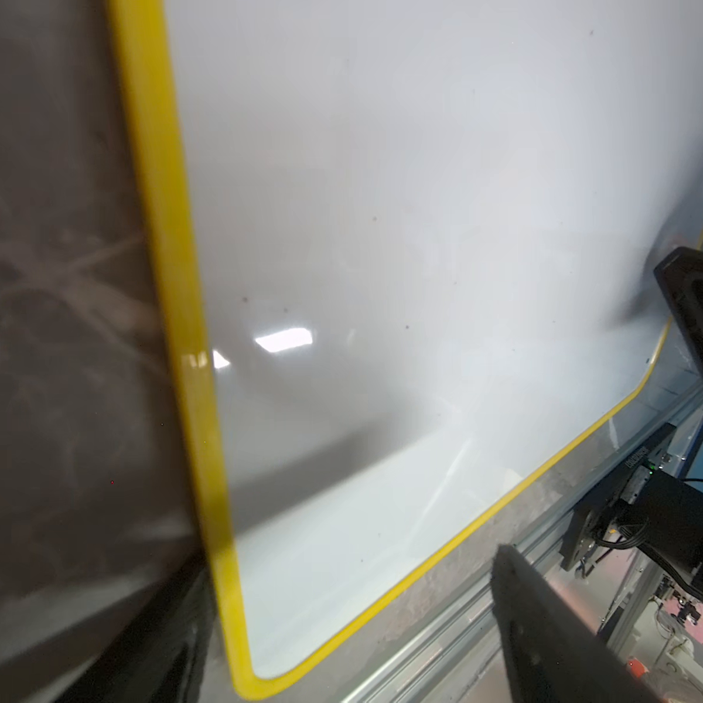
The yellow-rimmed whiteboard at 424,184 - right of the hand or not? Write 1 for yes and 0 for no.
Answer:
1
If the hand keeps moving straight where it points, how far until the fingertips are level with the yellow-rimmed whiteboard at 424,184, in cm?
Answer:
2.1 cm.
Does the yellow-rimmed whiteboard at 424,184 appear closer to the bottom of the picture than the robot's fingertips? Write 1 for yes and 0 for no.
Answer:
0.
